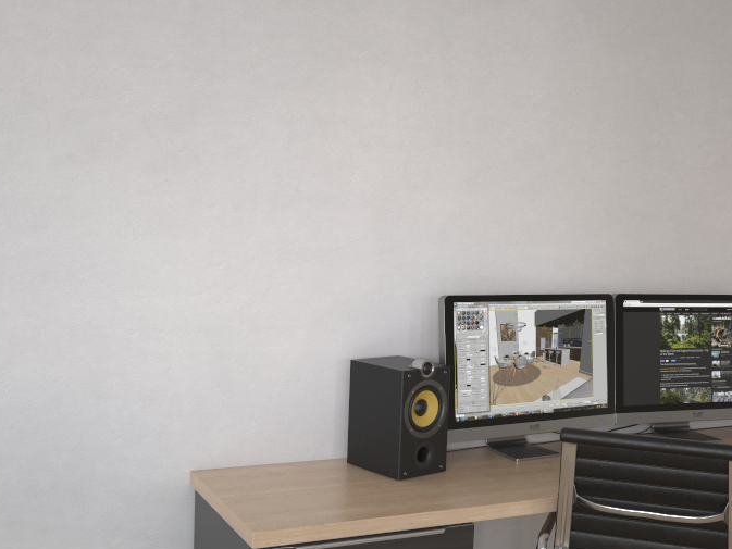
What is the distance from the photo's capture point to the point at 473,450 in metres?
3.22

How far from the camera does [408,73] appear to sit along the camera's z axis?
3069mm

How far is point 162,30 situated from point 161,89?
16cm

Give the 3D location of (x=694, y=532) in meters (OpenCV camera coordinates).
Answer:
(0.86, 0.67, 2.48)

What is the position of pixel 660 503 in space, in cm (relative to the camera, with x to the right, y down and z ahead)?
(77, 60, 249)

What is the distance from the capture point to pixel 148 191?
9.04 ft

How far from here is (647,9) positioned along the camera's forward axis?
136 inches

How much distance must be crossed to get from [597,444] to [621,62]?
157cm

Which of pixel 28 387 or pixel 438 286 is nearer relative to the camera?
pixel 28 387

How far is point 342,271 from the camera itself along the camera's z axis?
302 centimetres

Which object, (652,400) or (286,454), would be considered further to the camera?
(652,400)

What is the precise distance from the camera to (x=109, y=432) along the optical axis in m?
2.76

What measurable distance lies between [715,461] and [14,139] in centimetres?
200

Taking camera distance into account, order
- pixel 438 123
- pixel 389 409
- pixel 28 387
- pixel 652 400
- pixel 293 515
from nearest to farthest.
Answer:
pixel 293 515
pixel 28 387
pixel 389 409
pixel 438 123
pixel 652 400

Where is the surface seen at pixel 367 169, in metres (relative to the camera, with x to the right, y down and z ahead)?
(0.00, -0.33, 3.03)

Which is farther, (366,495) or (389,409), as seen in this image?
(389,409)

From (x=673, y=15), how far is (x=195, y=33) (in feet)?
5.84

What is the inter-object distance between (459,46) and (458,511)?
58.8 inches

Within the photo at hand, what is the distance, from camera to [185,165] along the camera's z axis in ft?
9.17

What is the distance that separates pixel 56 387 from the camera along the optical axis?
8.82 feet

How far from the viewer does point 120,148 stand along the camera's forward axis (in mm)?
2718

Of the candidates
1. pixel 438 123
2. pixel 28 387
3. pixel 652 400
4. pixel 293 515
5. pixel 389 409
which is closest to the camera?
pixel 293 515

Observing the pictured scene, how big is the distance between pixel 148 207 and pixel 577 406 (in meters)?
1.56
